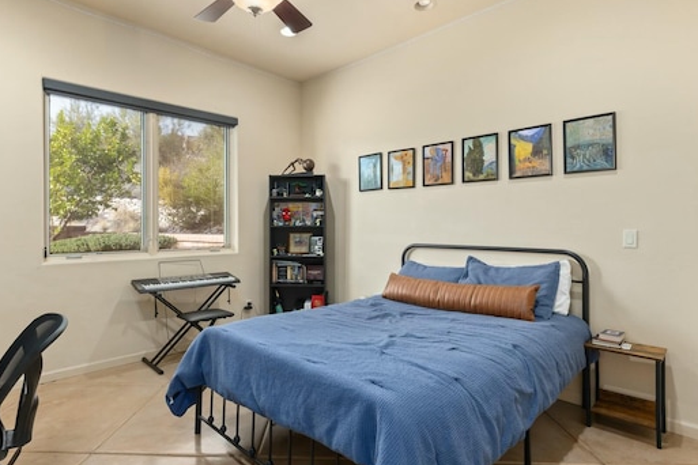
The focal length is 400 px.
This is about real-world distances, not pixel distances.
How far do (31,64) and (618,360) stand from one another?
4772 mm

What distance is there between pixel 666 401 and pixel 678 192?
1.30m

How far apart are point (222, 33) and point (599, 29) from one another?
305 cm

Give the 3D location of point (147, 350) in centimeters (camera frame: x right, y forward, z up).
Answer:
(-189, 362, -110)

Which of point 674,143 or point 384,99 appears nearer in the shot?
point 674,143

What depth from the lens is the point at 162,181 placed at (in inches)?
150

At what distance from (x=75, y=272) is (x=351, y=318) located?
2343mm

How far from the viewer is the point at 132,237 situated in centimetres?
364

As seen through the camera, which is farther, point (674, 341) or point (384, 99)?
point (384, 99)

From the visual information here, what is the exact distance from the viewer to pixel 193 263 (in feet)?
13.0

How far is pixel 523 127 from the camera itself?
3191 millimetres

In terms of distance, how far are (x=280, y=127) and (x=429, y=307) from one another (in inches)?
113

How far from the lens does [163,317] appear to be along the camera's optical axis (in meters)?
3.74

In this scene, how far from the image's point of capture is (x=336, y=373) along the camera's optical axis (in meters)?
1.69

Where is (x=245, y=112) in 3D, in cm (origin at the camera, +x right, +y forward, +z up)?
(-117, 436, 136)

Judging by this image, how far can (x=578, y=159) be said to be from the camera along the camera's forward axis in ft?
9.58

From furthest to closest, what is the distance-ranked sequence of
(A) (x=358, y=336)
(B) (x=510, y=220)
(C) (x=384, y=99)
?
(C) (x=384, y=99), (B) (x=510, y=220), (A) (x=358, y=336)

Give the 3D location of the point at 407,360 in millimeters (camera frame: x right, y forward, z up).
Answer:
(256, 1829, -574)

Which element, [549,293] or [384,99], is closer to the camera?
[549,293]

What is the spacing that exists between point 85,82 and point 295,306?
2.99 metres

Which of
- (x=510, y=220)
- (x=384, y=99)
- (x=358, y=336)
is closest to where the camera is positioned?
(x=358, y=336)

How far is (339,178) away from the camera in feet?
14.9

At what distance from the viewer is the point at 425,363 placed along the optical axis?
1.79m
